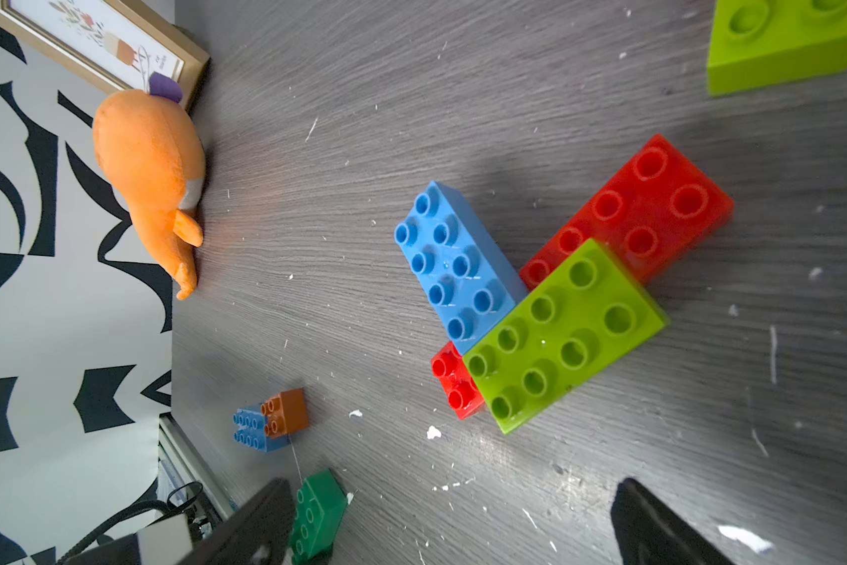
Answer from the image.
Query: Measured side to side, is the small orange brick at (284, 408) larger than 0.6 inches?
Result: Yes
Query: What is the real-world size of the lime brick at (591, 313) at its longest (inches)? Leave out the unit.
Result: 2.5
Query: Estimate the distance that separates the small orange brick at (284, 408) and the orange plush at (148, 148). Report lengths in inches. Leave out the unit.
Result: 13.1
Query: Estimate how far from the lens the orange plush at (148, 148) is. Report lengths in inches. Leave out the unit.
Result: 14.8
